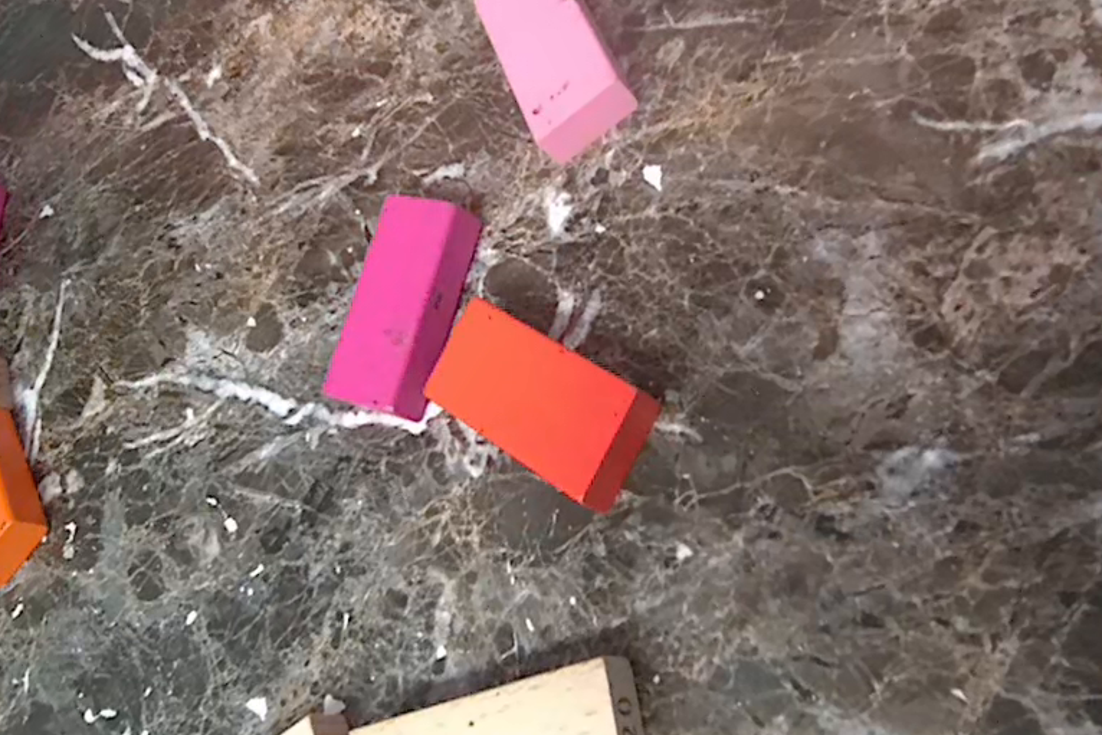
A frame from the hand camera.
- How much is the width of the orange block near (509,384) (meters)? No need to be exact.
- I'd estimate 0.03 m.
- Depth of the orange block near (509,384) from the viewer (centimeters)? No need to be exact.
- 25 cm from the camera.
